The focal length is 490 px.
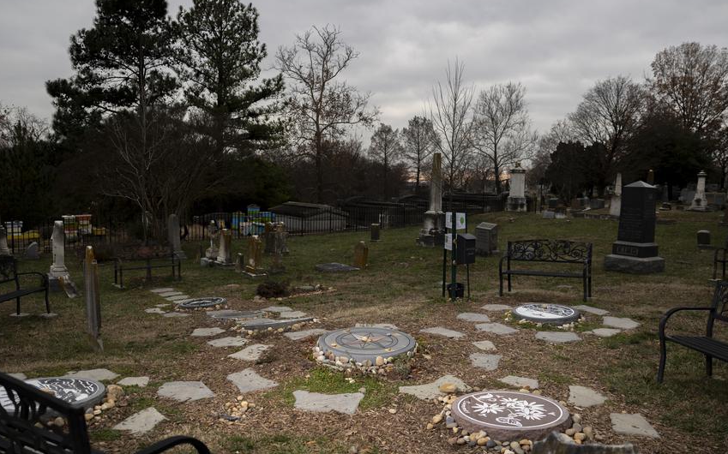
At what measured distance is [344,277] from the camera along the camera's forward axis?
1079 cm

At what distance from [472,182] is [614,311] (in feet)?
137

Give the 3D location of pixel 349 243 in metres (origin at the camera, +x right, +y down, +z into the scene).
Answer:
(-0.51, 0.58, 17.02)

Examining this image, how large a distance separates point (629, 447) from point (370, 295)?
6.40 m

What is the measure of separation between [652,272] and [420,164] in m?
30.8

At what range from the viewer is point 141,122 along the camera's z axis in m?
15.0

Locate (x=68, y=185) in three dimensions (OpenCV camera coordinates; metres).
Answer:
(-10.56, -1.48, 17.57)

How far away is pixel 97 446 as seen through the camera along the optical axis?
11.1 feet

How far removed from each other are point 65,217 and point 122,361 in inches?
510

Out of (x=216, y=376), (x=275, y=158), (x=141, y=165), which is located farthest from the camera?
(x=275, y=158)

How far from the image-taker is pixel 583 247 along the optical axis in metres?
9.80

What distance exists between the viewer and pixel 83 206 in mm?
20338

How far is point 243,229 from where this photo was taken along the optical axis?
21557 millimetres

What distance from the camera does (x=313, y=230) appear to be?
70.5 feet

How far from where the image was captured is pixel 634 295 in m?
8.29

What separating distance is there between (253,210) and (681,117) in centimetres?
3665

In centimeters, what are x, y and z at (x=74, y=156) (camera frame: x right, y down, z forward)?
(-1160, -283, 1972)

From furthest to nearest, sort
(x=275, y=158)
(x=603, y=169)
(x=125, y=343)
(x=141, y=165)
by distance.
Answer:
(x=603, y=169) > (x=275, y=158) > (x=141, y=165) > (x=125, y=343)

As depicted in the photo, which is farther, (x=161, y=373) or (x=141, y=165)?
(x=141, y=165)

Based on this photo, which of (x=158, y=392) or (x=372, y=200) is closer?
(x=158, y=392)

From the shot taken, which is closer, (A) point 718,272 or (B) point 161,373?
(B) point 161,373

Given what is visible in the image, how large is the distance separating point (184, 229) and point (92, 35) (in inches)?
351

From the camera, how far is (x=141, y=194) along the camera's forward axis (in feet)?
47.3
